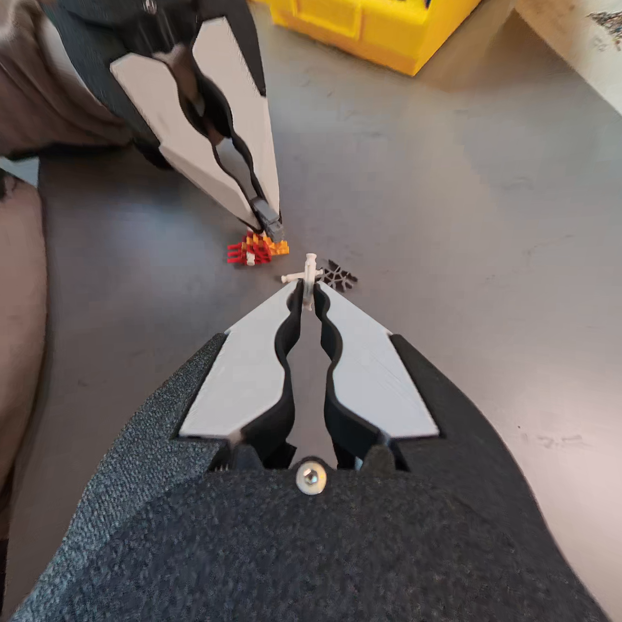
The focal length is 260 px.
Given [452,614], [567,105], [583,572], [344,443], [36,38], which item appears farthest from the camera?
[567,105]

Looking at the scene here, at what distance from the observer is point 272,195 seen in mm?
153

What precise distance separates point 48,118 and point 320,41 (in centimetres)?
28.5

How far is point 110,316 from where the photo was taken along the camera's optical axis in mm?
217

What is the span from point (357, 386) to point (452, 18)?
35.8 centimetres

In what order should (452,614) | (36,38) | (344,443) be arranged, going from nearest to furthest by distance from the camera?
(452,614) < (344,443) < (36,38)

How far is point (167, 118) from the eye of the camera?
0.14 m

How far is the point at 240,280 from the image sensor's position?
21.5 cm

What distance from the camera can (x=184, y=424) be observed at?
0.216 feet

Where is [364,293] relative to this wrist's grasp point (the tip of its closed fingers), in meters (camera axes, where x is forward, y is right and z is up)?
(0.048, 0.041, -0.001)

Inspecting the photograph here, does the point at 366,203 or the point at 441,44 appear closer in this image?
the point at 366,203

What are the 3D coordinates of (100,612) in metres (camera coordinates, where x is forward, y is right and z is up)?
(0.037, -0.030, -0.043)

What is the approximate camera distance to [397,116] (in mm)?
248

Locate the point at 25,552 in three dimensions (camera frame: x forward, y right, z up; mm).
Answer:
(171, -187, -158)

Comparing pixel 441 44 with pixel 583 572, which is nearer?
pixel 583 572

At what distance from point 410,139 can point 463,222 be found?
0.10 meters

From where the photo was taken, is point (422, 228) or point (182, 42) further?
point (422, 228)

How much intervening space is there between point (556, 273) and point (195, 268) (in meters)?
0.28

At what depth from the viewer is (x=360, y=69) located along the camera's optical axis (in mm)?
272

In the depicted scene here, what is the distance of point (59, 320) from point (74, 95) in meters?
0.19

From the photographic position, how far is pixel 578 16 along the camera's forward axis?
0.735 ft

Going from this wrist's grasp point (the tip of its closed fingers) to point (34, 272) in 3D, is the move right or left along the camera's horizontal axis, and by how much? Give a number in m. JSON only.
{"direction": "left", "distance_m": 0.235}

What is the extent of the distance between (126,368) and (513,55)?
0.45 m

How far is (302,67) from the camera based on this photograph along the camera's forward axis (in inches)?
11.09

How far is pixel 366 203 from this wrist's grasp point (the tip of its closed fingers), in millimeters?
115

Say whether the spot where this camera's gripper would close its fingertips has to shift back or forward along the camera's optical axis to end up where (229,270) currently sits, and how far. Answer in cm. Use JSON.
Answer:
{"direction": "forward", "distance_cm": 6.6}

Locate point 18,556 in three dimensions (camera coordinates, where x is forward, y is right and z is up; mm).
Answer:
(170, -191, -160)
